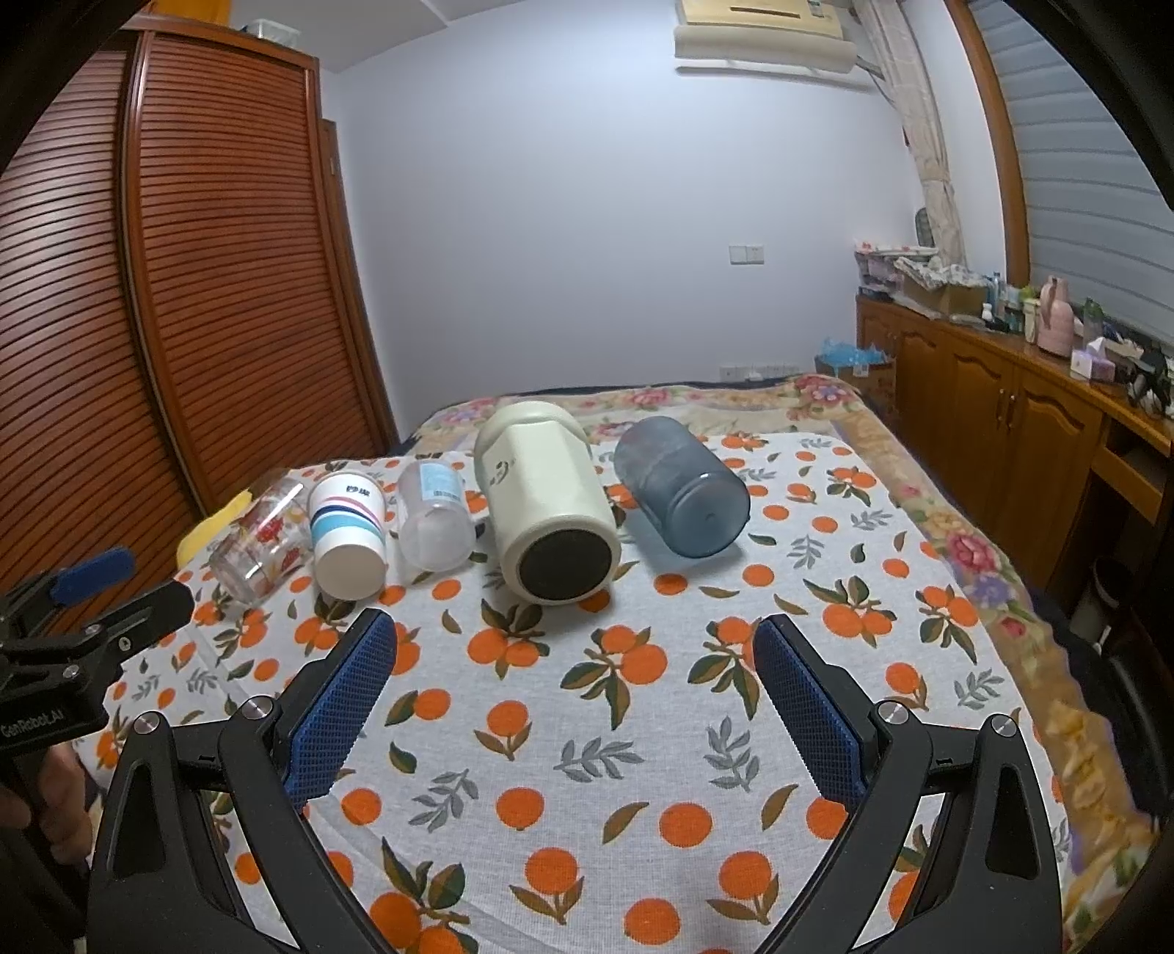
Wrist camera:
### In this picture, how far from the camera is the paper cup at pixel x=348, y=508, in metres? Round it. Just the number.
0.30

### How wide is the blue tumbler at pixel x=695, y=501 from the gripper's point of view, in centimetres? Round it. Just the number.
6

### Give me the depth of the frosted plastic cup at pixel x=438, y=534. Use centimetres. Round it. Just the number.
30

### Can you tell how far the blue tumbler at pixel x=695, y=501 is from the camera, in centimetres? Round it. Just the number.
26

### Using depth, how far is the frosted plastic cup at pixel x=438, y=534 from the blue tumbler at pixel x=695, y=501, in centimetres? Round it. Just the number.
17

